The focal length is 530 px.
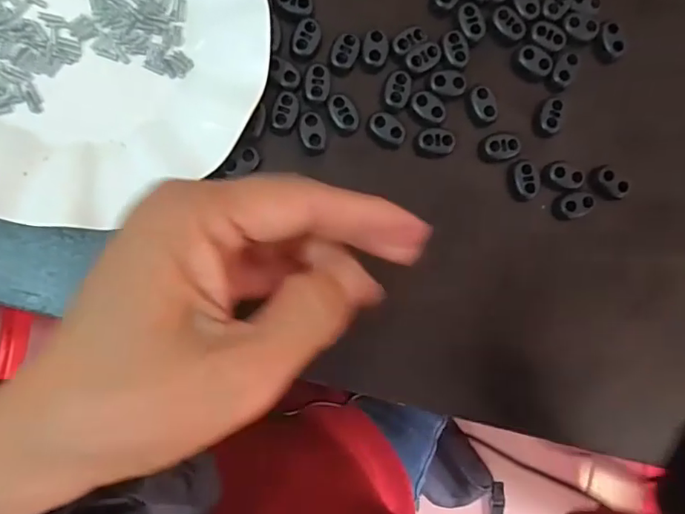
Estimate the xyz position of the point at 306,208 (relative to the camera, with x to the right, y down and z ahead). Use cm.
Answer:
(-1.1, -1.5, 16.2)

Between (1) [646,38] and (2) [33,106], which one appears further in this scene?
(1) [646,38]

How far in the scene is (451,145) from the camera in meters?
0.285

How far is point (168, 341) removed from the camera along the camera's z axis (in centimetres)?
14.1

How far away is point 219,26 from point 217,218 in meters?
0.159

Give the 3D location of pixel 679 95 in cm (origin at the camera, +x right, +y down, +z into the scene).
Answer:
(19.2, -9.2, 29.9)

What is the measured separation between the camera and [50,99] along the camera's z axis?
26.5 cm

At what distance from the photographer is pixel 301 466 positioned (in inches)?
11.57

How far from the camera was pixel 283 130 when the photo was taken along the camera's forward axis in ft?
0.916

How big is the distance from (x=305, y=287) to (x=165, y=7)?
7.48 inches

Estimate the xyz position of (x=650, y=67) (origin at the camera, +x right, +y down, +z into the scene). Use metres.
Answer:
(0.177, -0.109, 0.301)

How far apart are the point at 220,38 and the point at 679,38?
10.18 inches

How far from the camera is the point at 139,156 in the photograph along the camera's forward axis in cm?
26.3

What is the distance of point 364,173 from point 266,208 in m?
0.145

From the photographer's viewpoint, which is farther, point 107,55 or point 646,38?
point 646,38

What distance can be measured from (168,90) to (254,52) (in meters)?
0.049

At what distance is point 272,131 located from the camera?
0.916 feet

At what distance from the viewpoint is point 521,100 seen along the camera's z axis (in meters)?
0.298

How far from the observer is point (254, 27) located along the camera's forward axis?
10.18 inches

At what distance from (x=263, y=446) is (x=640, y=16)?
326 millimetres

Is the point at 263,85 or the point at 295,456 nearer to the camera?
the point at 263,85
